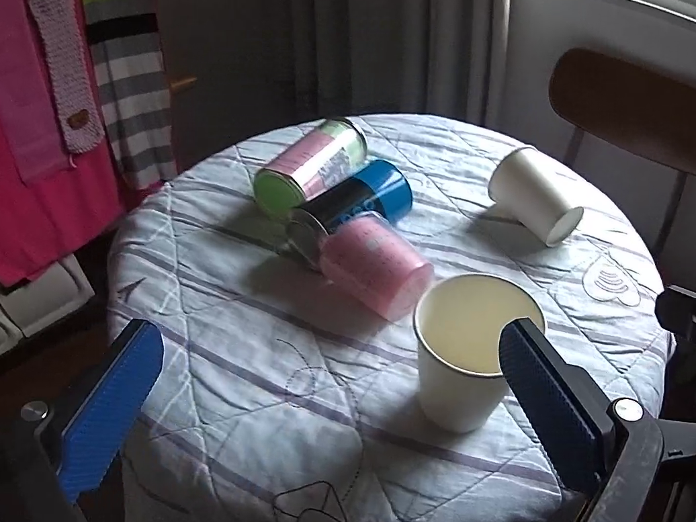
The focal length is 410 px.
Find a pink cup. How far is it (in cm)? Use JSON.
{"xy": [365, 257], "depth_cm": 29.8}
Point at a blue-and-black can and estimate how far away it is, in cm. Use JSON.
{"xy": [376, 187], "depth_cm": 36.2}
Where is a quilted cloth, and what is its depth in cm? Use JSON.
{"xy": [283, 439], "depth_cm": 22.9}
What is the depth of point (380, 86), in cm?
118.3
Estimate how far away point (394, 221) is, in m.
0.377
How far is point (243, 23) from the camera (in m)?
1.402
